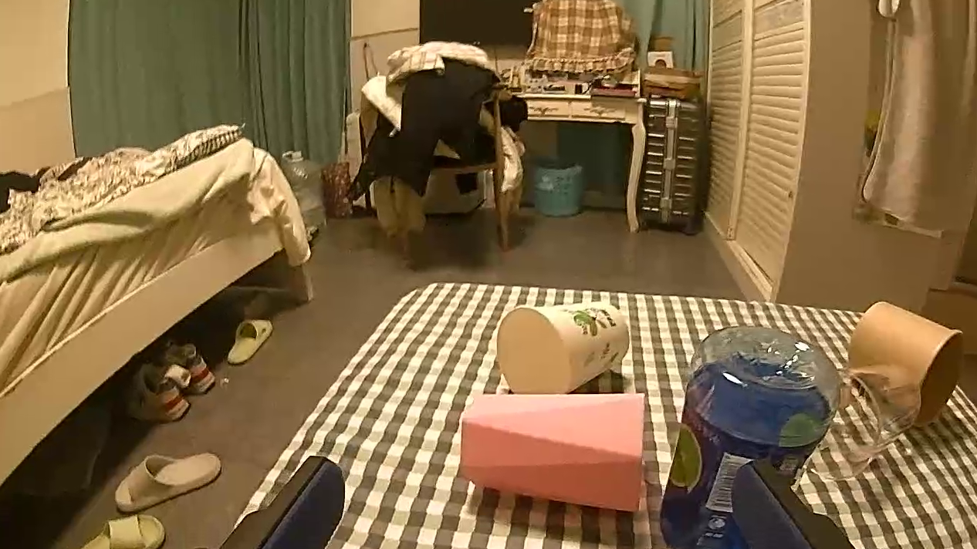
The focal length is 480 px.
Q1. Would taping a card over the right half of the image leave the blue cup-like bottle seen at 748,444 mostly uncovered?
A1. No

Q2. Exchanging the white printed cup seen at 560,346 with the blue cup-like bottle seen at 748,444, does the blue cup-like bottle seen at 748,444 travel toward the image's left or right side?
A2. Left

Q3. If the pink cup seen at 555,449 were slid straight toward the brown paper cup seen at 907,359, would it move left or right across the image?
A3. Right

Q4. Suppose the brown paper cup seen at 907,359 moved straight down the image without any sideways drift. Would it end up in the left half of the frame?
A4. No

